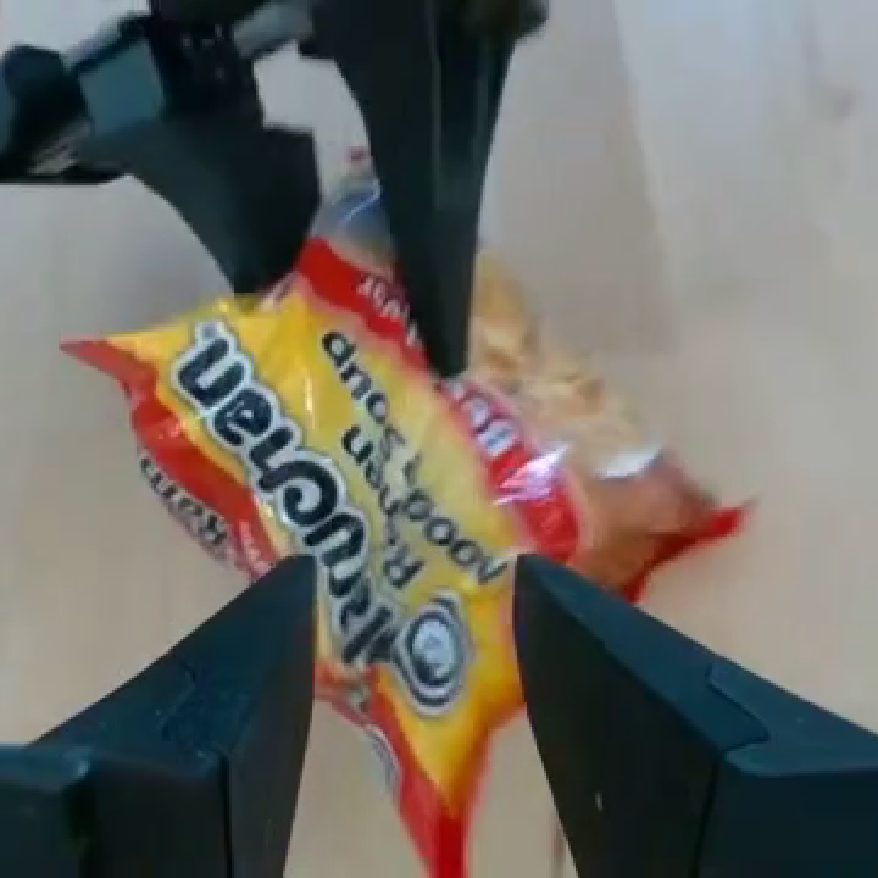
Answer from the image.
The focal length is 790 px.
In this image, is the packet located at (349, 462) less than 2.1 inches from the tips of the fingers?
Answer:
Yes
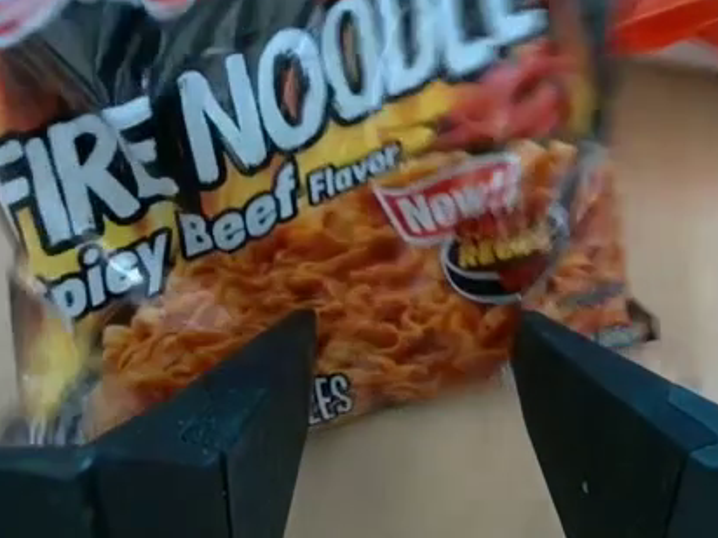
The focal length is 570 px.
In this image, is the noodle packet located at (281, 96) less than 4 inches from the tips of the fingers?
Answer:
Yes
